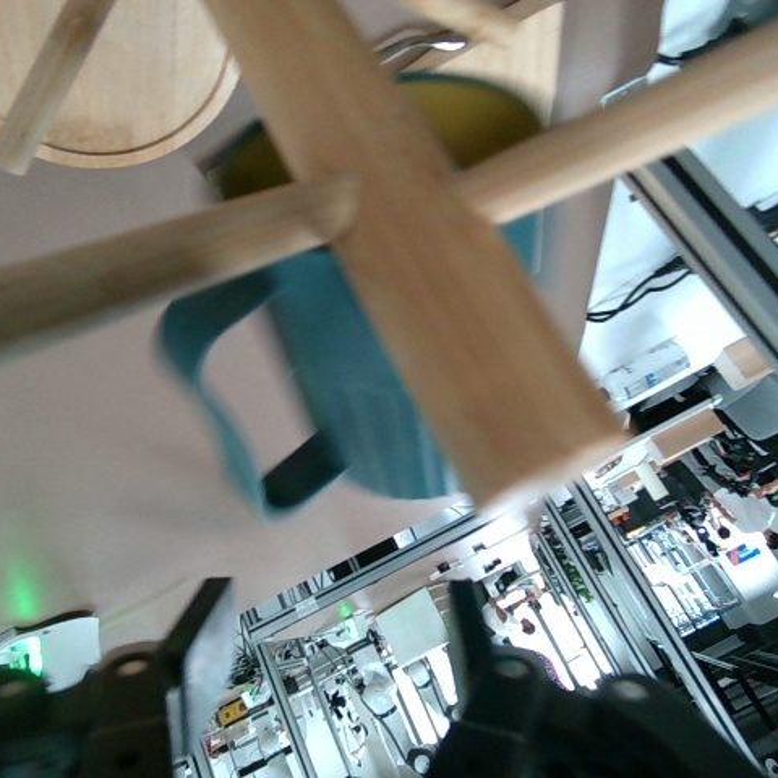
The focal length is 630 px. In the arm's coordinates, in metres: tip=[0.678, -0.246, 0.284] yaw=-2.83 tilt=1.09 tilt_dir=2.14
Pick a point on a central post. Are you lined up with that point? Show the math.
Central post: pixel (406, 276)
Spot straight below the gripper: (68, 16)
Error right in the image ~ 0.029 m
Error up in the image ~ 0.104 m (as if seen from straight overhead; perspective puts the point's pixel below the landing spot)
Image right, in the arm's axes = (cos(yaw), sin(yaw)) = (cos(-2.83), sin(-2.83)) = (-0.952, -0.307)
Image up, in the arm's axes = (-sin(yaw), cos(yaw)) = (0.307, -0.952)
Move = error right * image right + error up * image up = 0.029 * (-0.952, -0.307) + 0.104 * (0.307, -0.952) = (0.004, -0.108) m
Target = tip + move = (0.678, -0.246) + (0.004, -0.108) = (0.682, -0.354) m
Distance to move = sqrt(0.004**2 + (-0.108)**2) = 0.108 m
Lined up (within 0.02 m)? 0.108 >= 0.02, so no
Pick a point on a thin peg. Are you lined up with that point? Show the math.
Thin peg: pixel (80, 316)
Spot straight below the gripper: (68, 16)
Error right in the image ~ -0.010 m
Error up in the image ~ 0.116 m (as if seen from straight overhead; perspective puts the point's pixel below the landing spot)
Image right, in the arm's axes = (cos(yaw), sin(yaw)) = (cos(-2.83), sin(-2.83)) = (-0.952, -0.307)
Image up, in the arm's axes = (-sin(yaw), cos(yaw)) = (0.307, -0.952)
Move = error right * image right + error up * image up = -0.010 * (-0.952, -0.307) + 0.116 * (0.307, -0.952) = (0.045, -0.107) m
Target = tip + move = (0.678, -0.246) + (0.045, -0.107) = (0.723, -0.353) m
Distance to move = sqrt(0.045**2 + (-0.107)**2) = 0.116 m
Lined up (within 0.02 m)? 0.116 >= 0.02, so no
